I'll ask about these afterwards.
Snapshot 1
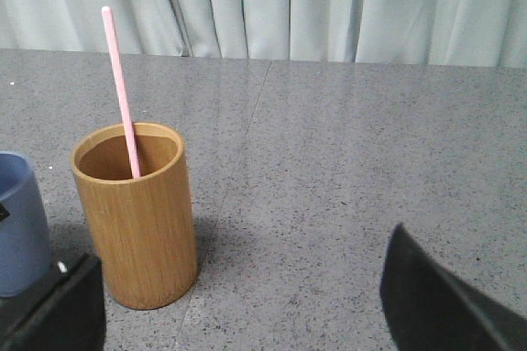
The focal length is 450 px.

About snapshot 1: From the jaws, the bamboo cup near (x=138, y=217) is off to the left as seen in the photo.
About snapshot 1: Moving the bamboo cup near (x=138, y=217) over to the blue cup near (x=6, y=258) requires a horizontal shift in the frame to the left.
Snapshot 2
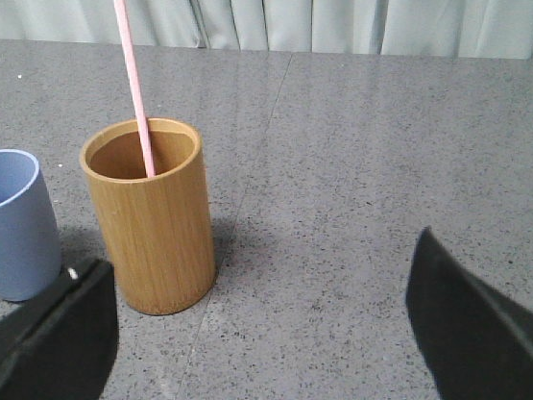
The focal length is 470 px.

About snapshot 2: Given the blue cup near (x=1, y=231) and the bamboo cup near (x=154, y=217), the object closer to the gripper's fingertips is the bamboo cup.
